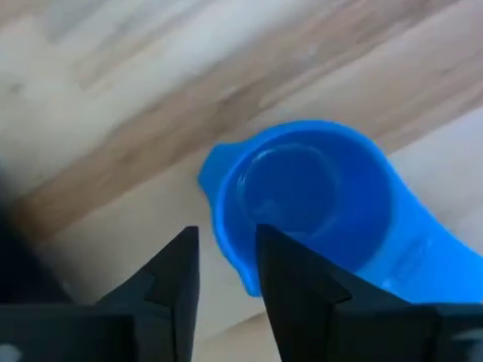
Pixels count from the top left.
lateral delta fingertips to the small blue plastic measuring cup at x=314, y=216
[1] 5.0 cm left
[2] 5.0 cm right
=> 2
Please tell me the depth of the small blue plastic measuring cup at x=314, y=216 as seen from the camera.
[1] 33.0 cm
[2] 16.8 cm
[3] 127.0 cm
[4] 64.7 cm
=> 2
